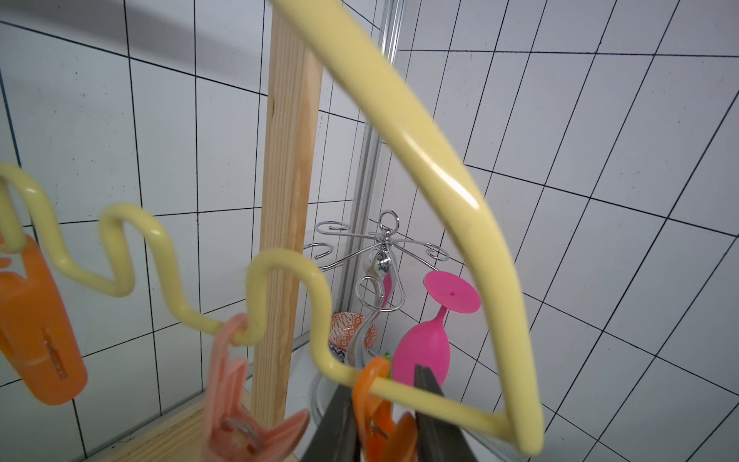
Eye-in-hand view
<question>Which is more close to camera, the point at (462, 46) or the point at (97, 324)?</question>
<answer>The point at (97, 324)</answer>
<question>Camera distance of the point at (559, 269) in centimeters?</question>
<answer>39.8 cm</answer>
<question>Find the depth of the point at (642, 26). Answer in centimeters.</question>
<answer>30.9 cm</answer>
